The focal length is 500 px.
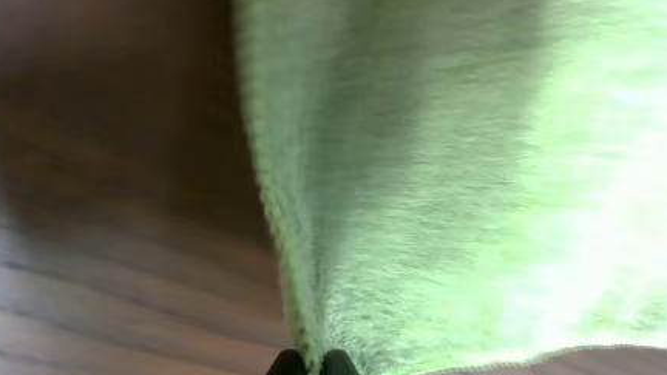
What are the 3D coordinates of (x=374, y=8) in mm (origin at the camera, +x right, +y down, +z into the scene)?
(8, -36, 103)

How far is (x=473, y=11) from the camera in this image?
0.112m

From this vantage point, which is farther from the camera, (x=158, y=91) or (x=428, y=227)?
(x=428, y=227)

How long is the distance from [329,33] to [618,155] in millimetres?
104

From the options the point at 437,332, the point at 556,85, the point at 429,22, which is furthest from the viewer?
the point at 437,332

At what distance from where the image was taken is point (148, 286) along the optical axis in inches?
4.09

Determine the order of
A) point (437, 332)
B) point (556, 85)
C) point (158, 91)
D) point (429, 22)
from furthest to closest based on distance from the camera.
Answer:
point (437, 332)
point (556, 85)
point (429, 22)
point (158, 91)

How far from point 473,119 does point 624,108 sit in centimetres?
5.2

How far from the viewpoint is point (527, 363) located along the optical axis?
0.670 ft

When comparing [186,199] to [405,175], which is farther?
[405,175]

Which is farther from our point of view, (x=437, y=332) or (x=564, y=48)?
(x=437, y=332)

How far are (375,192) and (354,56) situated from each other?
0.110 feet

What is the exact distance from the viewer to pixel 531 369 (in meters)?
0.209

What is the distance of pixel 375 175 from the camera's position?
12.0 centimetres

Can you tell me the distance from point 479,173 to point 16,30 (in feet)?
0.351

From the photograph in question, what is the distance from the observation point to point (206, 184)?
10.0 centimetres

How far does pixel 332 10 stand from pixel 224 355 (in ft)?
0.279

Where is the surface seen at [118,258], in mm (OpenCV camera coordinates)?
(-43, 14, 98)

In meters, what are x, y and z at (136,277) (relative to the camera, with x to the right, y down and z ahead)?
(-0.041, 0.019, 0.101)

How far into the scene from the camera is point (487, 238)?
5.76 inches

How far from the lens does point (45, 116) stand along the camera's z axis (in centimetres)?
8.0

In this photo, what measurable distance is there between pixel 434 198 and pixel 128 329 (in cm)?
8.0

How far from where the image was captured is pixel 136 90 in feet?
0.280
